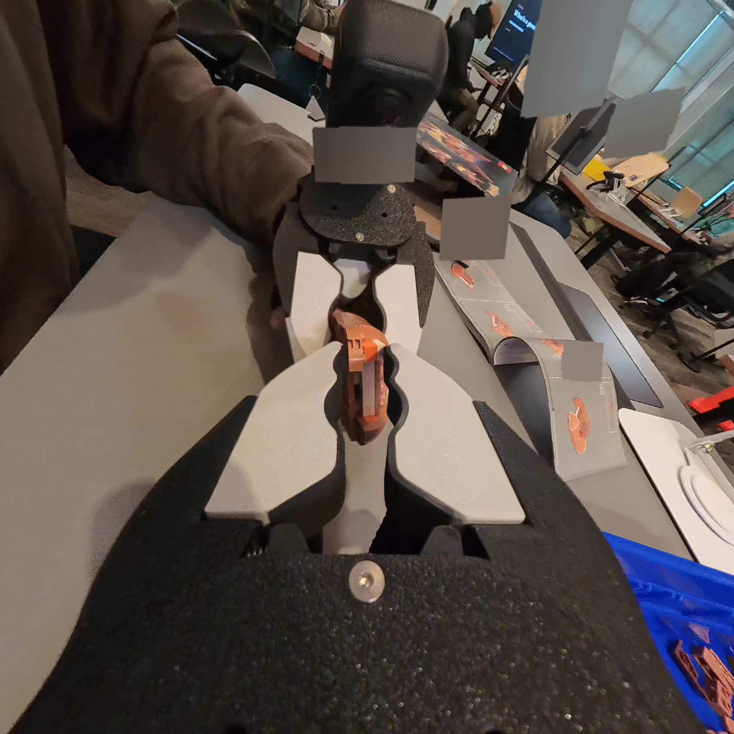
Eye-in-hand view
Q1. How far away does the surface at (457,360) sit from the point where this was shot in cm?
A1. Roughly 32.9 centimeters.

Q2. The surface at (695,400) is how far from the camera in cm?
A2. Roughly 261.4 centimeters.

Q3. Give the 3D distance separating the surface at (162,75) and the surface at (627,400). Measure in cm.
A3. Roughly 62.7 centimeters.

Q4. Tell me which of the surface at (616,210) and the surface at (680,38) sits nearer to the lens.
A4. The surface at (616,210).

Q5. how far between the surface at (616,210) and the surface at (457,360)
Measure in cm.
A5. Roughly 262.8 centimeters.

